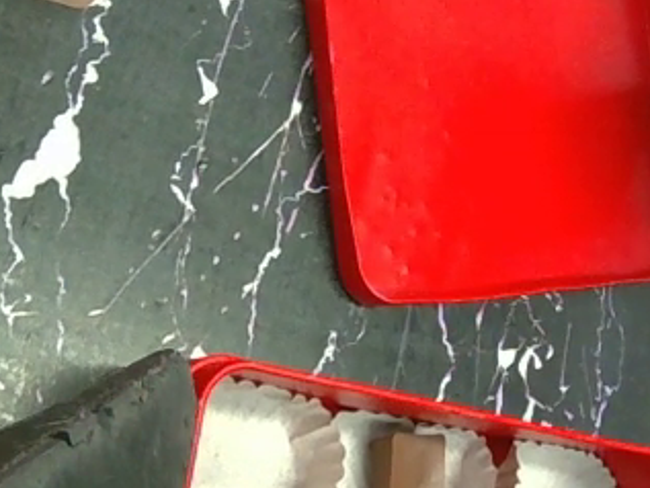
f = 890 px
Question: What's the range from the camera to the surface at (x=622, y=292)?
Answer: Maybe 38 centimetres.

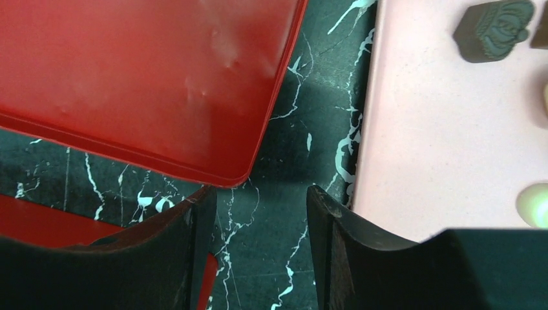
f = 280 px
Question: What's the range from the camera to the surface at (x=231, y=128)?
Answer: Maybe 15 centimetres.

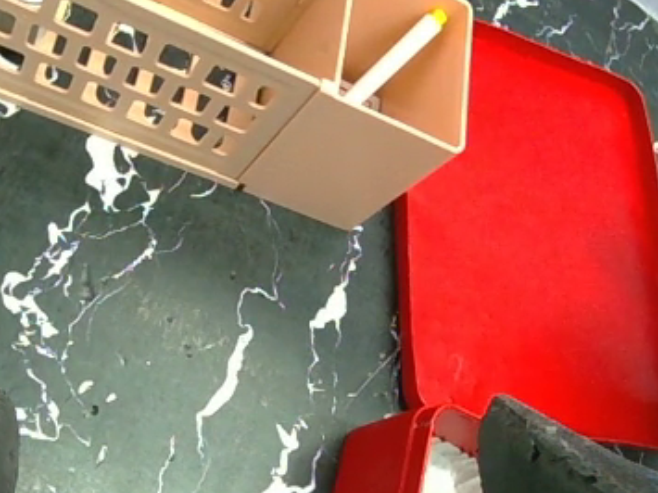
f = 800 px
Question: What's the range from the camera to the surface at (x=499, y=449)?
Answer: Maybe 14 centimetres.

